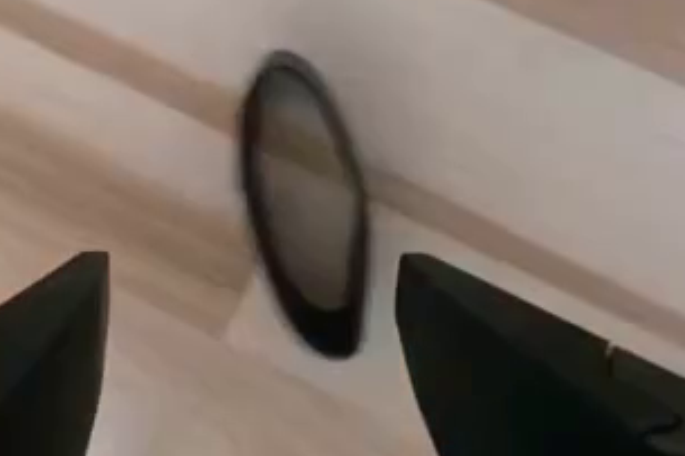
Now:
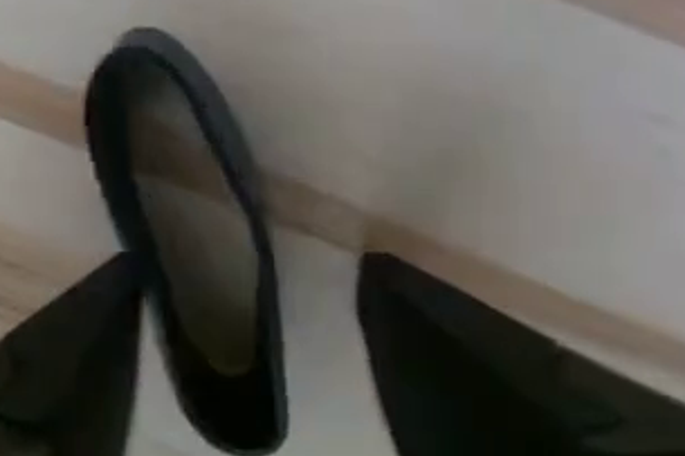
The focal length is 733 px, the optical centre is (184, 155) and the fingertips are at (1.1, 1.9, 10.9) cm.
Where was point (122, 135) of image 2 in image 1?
[255, 125]
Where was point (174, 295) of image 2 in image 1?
[280, 251]
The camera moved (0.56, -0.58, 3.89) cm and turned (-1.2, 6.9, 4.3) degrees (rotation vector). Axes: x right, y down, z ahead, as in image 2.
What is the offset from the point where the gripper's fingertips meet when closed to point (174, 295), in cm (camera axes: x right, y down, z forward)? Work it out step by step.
In image 1: (280, 251)
Lens distortion: small
Corrected for the turn = (280, 251) rotated by (1.2, -6.9, -4.3) degrees = (197, 231)
Parallax in y = 231 - 295 = -64 px
Pixels from centre = 231 - 155 = 76 px
Depth = (focal length × move down - pixels from centre × move ahead) / parallax = (733 × (-0.58) - 76 × 3.89) / (-64) = (-425.14 - 295.64) / (-64) = -720.78 / (-64) = 11.3 cm
Right of the camera = (x - centre x) × depth / focal length = (174 - 184) × 11.3 / 733 = -0.2 cm
Down from the camera = (y - centre y) × depth / focal length = (295 - 155) × 11.3 / 733 = 2.2 cm
Offset = (right, down, depth) - fingertips = (-0.2, 2.2, 11.3) - (1.1, 1.9, 10.9) = (-1.3, 0.3, 0.4) cm
Between the fingers? yes
